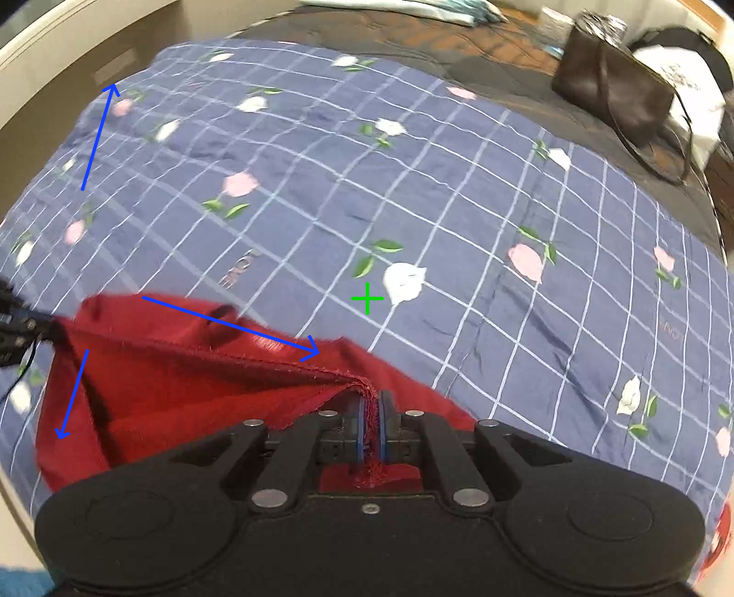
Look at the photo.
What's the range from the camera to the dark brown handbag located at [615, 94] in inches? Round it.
20 inches
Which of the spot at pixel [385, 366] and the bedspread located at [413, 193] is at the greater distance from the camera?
the bedspread located at [413, 193]
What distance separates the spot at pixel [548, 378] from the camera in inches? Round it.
13 inches
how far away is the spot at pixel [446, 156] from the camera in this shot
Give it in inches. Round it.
17 inches
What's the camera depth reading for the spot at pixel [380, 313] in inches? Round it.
14 inches
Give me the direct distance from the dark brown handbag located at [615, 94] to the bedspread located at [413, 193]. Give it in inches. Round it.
25 inches
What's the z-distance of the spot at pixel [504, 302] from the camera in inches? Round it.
14 inches
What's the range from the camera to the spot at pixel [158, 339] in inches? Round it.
13 inches
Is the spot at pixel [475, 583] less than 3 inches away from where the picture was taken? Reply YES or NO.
YES
